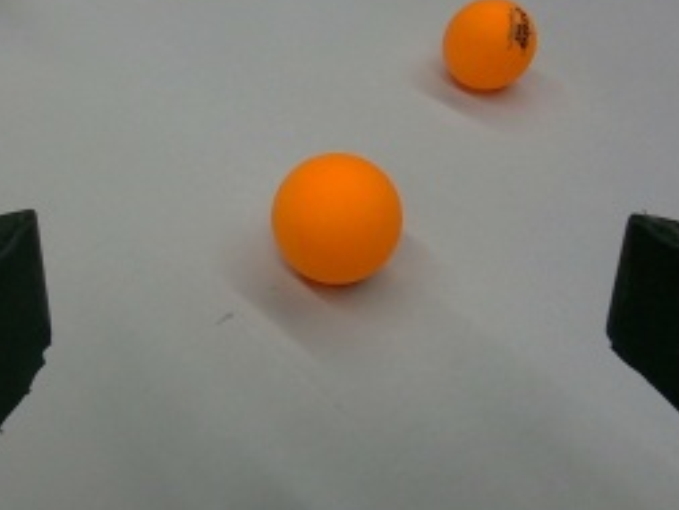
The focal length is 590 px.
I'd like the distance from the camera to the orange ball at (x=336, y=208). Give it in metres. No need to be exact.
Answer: 0.16 metres.
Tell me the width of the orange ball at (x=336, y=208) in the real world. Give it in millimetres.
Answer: 38 millimetres.
